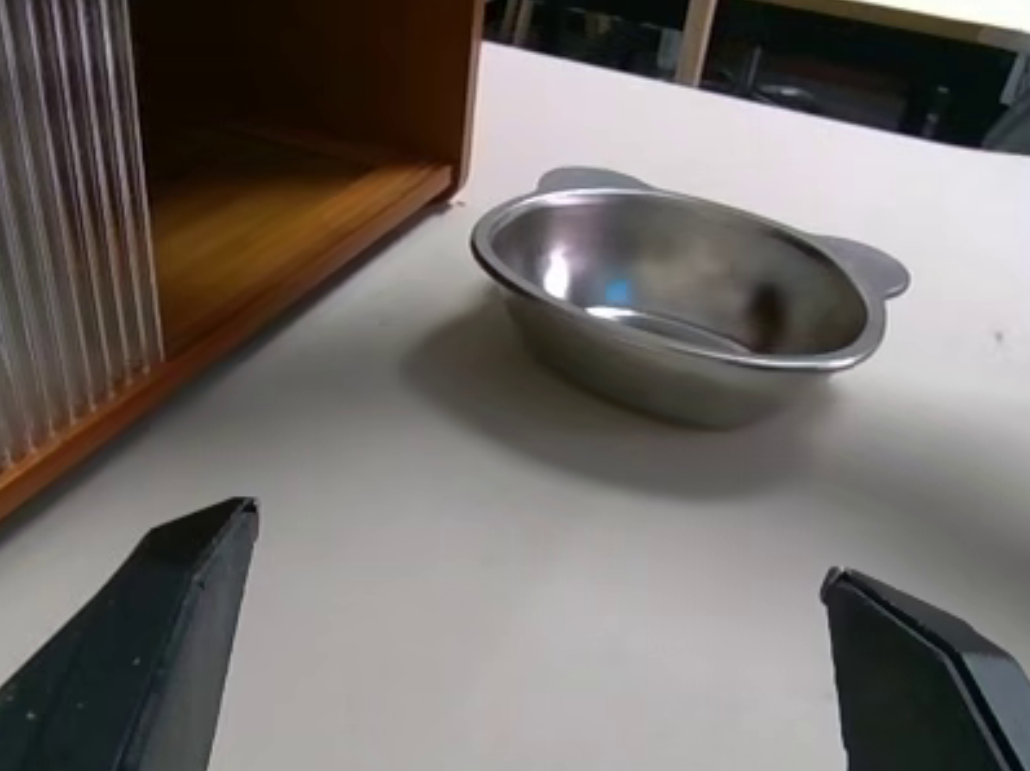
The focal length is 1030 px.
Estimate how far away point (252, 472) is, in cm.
31.3
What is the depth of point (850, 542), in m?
0.316
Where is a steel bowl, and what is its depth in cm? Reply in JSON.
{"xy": [697, 311], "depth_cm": 41.4}
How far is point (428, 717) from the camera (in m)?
0.246
